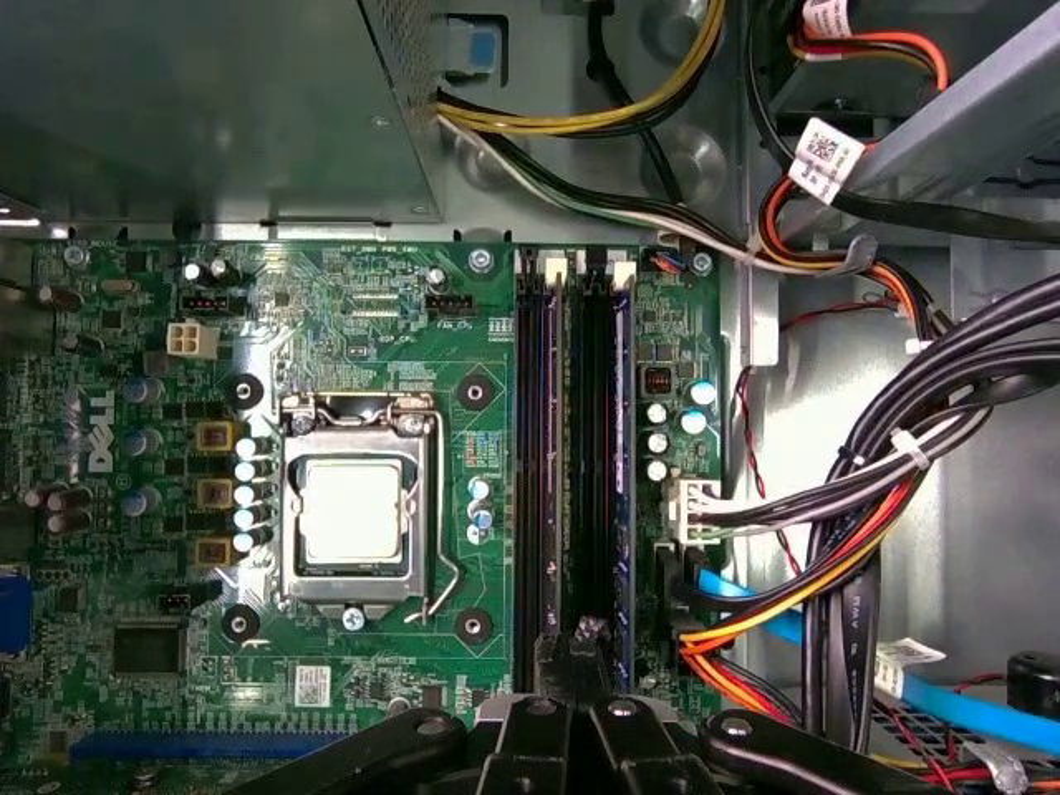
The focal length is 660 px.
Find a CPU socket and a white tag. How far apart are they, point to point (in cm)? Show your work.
CPU socket: pixel (361, 496), depth ≈ 20.6 cm
White tag: pixel (825, 153), depth ≈ 14.5 cm
Gap across the image ≈ 14.6 cm
Depth gap = 20.6 - 14.5 = 6.1 cm
Straight-line distance = √(gap across the image² + depth gap²) = √(14.6² + 6.1²) = 15.8 cm
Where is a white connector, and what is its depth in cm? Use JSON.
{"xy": [192, 340], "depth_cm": 20.2}
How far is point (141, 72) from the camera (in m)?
0.129
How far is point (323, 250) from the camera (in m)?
0.215
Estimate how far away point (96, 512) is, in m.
0.211
